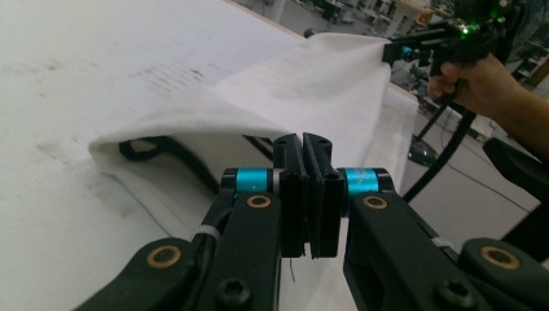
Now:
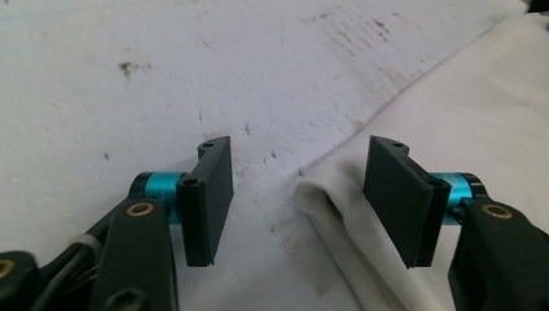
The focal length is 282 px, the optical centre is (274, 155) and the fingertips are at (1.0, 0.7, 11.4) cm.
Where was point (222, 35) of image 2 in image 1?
[57, 89]
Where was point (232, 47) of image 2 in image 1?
[66, 95]
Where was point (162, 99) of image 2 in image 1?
[1, 128]
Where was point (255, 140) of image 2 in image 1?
[80, 144]
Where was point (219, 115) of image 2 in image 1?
[51, 134]
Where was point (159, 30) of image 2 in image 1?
[0, 90]
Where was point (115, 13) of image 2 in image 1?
out of view
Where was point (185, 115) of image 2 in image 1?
[21, 136]
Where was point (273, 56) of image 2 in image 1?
[101, 97]
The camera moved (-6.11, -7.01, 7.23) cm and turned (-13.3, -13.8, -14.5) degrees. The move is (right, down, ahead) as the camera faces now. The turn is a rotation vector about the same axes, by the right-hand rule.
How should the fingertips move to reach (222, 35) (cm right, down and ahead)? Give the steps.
In image 1: (57, 89)
Lens distortion: small
Without the rotation = (57, 89) rotated by (13.3, 13.8, 14.5) degrees = (163, -14)
Shift in x = 163 - 222 = -59 px
Pixels from centre = 163 - 274 = -111 px
Depth = (focal length · move right - pixels from centre · move ahead) / shift = (282 · (-6.11) - (-111) · 7.23) / (-59) = (-1723.02 - (-802.53)) / (-59) = -920.49 / (-59) = 15.6 cm
Right of the camera = (x - centre x) · depth / focal length = (222 - 274) · 15.6 / 282 = -2.9 cm
Down from the camera = (y - centre y) · depth / focal length = (35 - 155) · 15.6 / 282 = -6.6 cm
From the fingertips = (right, down, depth) - fingertips = (-2.9, -6.6, 15.6) - (1.0, 0.7, 11.4) = (-3.9, -7.3, 4.2) cm
Would the fingertips close on that exact spot? no
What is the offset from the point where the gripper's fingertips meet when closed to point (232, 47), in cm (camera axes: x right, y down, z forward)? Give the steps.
In image 1: (66, 95)
Lens distortion: small
Without the rotation = (66, 95) rotated by (13.3, 13.8, 14.5) degrees = (170, -7)
Shift in x = 170 - 232 = -62 px
Pixels from centre = 170 - 274 = -104 px
Depth = (focal length · move right - pixels from centre · move ahead) / shift = (282 · (-6.11) - (-104) · 7.23) / (-62) = (-1723.02 - (-751.92)) / (-62) = -971.1 / (-62) = 15.7 cm
Right of the camera = (x - centre x) · depth / focal length = (232 - 274) · 15.7 / 282 = -2.3 cm
Down from the camera = (y - centre y) · depth / focal length = (47 - 155) · 15.7 / 282 = -6.0 cm
From the fingertips = (right, down, depth) - fingertips = (-2.3, -6.0, 15.7) - (1.0, 0.7, 11.4) = (-3.3, -6.7, 4.3) cm
Would the fingertips close on that exact spot? no
